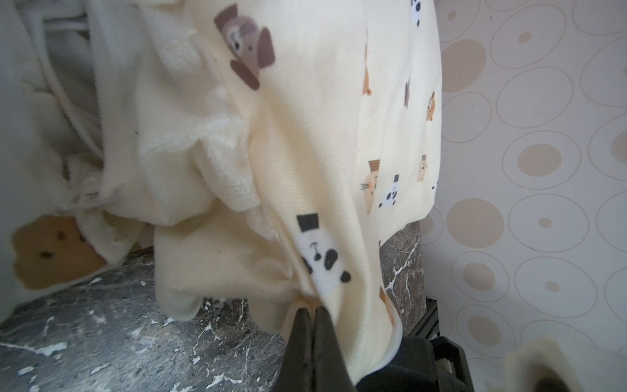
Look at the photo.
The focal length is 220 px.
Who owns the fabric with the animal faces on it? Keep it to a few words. Can't tell from the photo.
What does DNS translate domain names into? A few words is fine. IP addresses
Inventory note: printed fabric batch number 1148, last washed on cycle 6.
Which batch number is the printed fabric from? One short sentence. The printed fabric is from batch number 1148.
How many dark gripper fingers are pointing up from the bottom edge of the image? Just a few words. Two fingers
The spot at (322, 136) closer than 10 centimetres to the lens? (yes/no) yes
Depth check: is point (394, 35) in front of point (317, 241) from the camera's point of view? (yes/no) no
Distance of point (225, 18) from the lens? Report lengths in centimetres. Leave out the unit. 7.3
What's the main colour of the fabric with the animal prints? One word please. Cream
